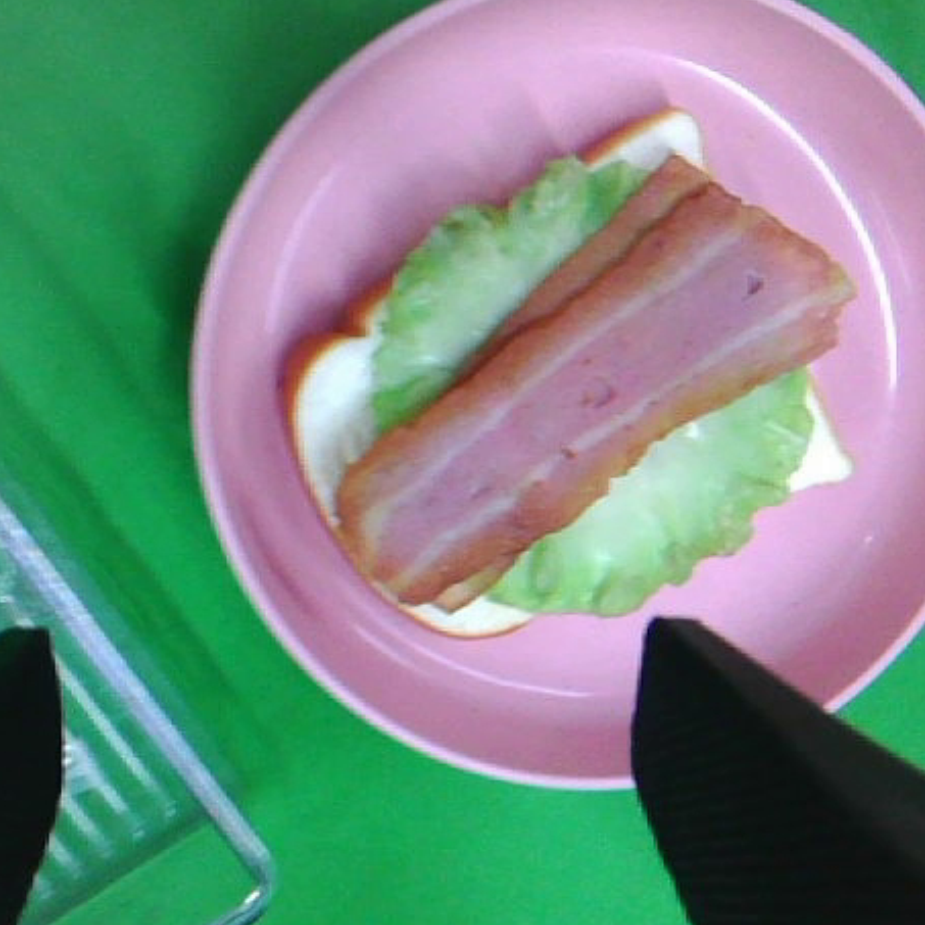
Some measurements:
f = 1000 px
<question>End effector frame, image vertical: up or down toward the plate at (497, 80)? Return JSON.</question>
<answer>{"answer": "up"}</answer>
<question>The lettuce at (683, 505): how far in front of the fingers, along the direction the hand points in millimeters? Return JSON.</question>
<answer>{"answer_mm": 137}</answer>
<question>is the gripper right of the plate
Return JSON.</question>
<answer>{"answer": false}</answer>
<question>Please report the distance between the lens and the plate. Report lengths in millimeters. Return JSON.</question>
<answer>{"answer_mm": 254}</answer>
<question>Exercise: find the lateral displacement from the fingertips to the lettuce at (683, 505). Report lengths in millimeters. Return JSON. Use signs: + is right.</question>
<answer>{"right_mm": 90}</answer>
